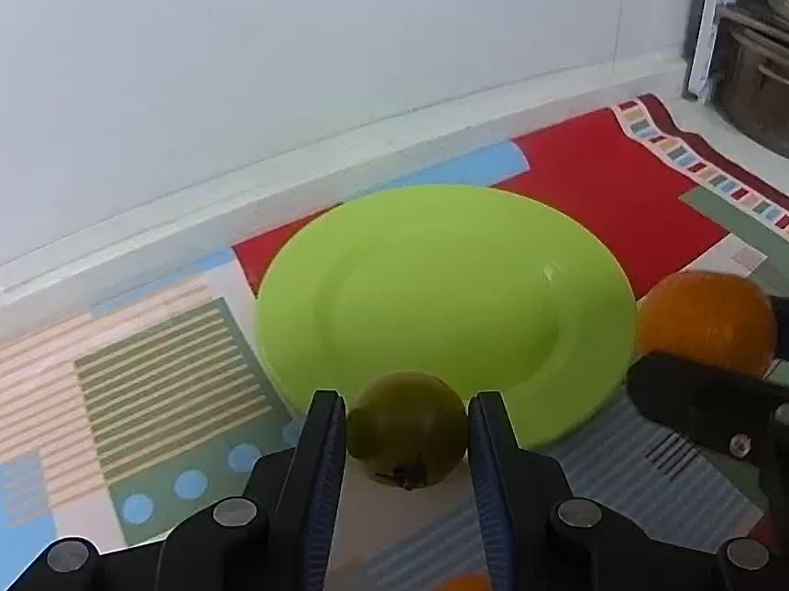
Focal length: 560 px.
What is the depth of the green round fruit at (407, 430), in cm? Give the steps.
Physical size: about 2.5 cm
Opposite edges: (407, 372), (407, 489)
Apparent size = 489 - 372 = 117 px
Distance from the camera = focal length * physical size / apparent size = 560 * 2.5 / 117 = 12.0 cm
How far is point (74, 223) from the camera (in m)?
0.30
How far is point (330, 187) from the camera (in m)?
0.38
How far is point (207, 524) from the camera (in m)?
0.07
